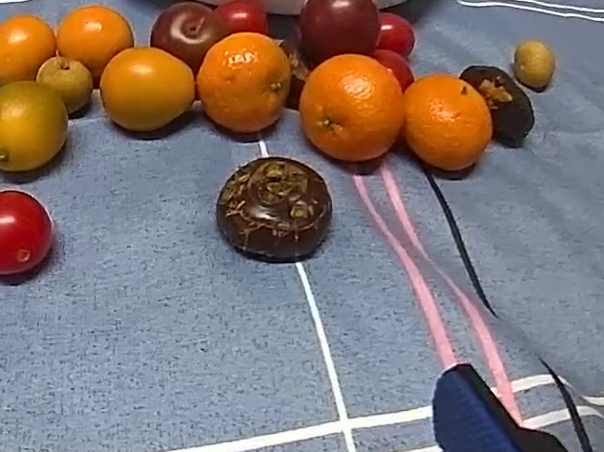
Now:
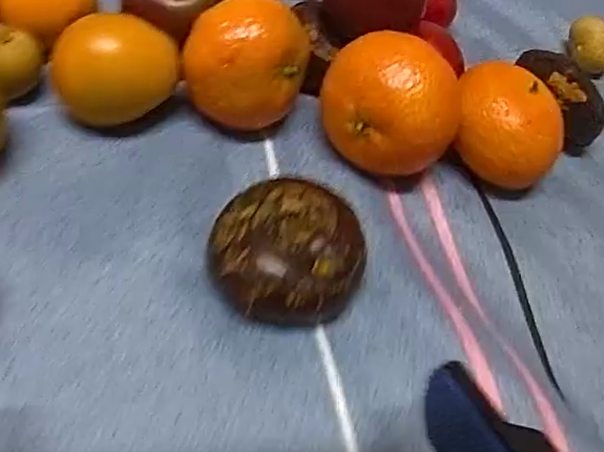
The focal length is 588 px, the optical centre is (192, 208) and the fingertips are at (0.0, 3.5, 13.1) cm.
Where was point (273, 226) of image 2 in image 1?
[262, 186]
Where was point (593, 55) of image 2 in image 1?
[533, 72]
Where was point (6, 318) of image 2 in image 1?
[68, 257]
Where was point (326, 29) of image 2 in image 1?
[304, 57]
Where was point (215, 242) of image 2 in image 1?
[221, 200]
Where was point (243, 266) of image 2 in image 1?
[240, 212]
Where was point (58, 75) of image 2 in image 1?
[106, 93]
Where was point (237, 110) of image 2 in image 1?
[237, 115]
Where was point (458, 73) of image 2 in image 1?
[405, 83]
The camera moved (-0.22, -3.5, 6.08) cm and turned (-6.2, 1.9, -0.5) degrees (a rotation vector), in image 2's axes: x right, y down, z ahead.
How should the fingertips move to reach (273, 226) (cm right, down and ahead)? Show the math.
Same point in image 1: (262, 186)
Lens distortion: small
Corrected for the turn = (262, 186) rotated by (6.2, -1.9, 0.5) degrees = (243, 122)
Shift in y = 122 - 226 = -104 px
Pixels from centre = 122 - 208 = -86 px
Depth = (focal length · move down - pixels from centre · move ahead) / shift = (588 · (-3.5) - (-86) · 6.08) / (-104) = (-2058 - (-522.88)) / (-104) = -1535.12 / (-104) = 14.8 cm
Right of the camera = (x - centre x) · depth / focal length = (273 - 192) · 14.8 / 588 = 2.0 cm
Down from the camera = (y - centre y) · depth / focal length = (226 - 208) · 14.8 / 588 = 0.5 cm
Offset = (right, down, depth) - fingertips = (2.0, 0.5, 14.8) - (0.0, 3.5, 13.1) = (2.0, -3.0, 1.7) cm
If I closed now, would that point be between the fingertips? no
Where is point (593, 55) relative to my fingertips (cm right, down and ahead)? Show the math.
Same point in image 1: (533, 72)
Lens distortion: too large to triangulate
Depth by eye ≈ 22.1 cm
Right of the camera ≈ 18.7 cm
Down from the camera ≈ -7.1 cm
Offset = (right, down, depth) - fingertips = (18.7, -7.1, 22.1) - (0.0, 3.5, 13.1) = (18.7, -10.6, 9.0) cm
If I closed now, would that point be between the fingertips? no
